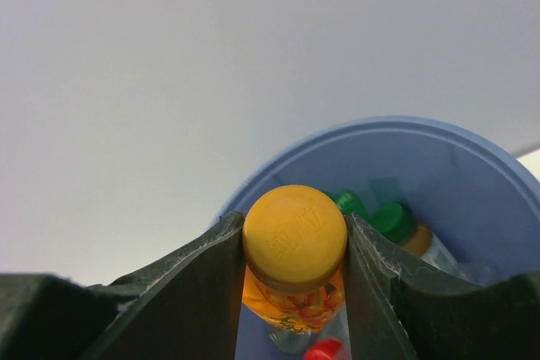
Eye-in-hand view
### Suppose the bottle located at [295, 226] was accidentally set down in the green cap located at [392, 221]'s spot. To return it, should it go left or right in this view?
left

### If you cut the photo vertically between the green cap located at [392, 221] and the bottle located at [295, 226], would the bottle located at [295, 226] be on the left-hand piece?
yes

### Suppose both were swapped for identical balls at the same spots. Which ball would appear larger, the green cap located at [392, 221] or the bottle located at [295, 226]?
the bottle

